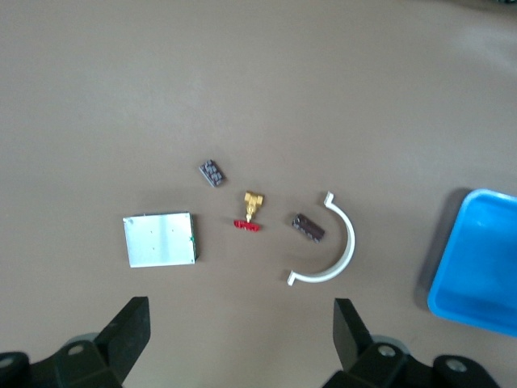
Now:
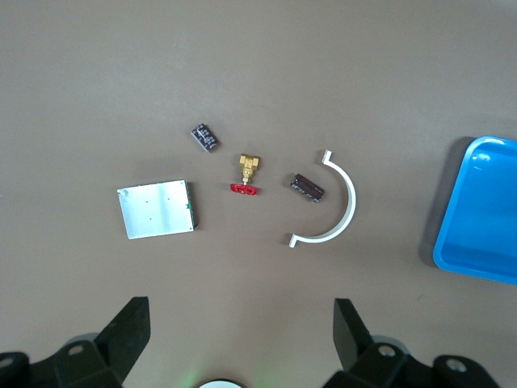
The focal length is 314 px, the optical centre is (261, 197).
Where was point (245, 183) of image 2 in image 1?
[248, 219]
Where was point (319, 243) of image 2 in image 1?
[317, 283]
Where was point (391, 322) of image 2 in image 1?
hidden
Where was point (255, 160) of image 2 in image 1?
[259, 198]
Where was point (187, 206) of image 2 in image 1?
[190, 238]
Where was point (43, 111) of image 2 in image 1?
[57, 137]
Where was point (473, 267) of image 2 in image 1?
[467, 314]
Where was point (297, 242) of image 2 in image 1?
[295, 280]
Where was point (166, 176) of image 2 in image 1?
[171, 208]
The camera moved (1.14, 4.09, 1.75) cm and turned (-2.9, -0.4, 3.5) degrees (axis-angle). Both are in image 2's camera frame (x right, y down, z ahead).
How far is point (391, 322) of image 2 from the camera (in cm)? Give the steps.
In image 1: hidden, so can't triangulate
Estimated depth ≈ 66.2 cm
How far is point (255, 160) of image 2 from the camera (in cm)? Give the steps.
In image 1: (259, 198)
Lens distortion: small
Corrected for the turn = (259, 198) rotated by (2.9, 0.4, -3.5) degrees = (261, 182)
Shift in y = 182 − 160 = 22 px
Pixels from centre = 182 − 197 = -15 px
Depth = (focal length × move down − pixels from centre × move ahead) ÷ shift = (314 × 4.09 − (-15) × 1.75) ÷ 22 = (1284.26 − (-26.25)) ÷ 22 = 1310.51 ÷ 22 = 59.6 cm
